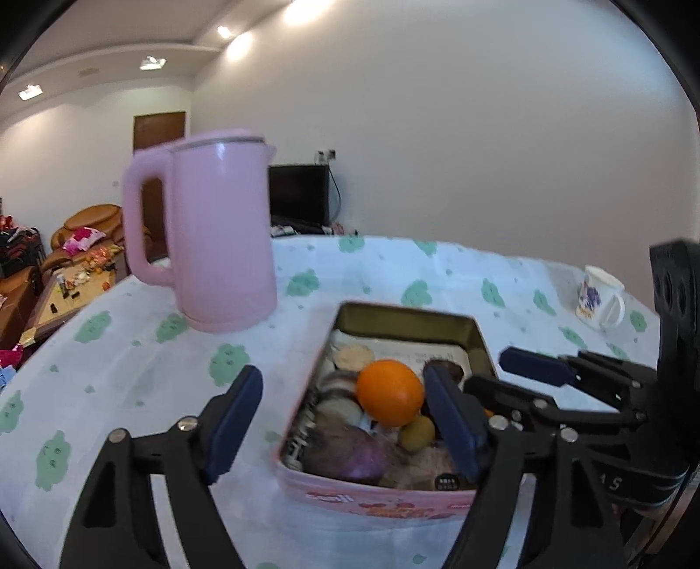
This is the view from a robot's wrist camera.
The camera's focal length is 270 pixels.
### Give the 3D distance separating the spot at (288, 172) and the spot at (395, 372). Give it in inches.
78.8 in

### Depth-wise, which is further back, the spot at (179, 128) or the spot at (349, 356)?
the spot at (179, 128)

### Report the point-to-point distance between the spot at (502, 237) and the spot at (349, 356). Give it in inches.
53.1 in

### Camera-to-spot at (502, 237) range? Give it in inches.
47.5 in

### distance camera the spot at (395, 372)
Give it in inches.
6.4 in

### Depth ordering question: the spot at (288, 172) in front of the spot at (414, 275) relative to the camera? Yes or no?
no

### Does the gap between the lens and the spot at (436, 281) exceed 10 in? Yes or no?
yes

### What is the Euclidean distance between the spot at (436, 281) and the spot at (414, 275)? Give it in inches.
1.6 in

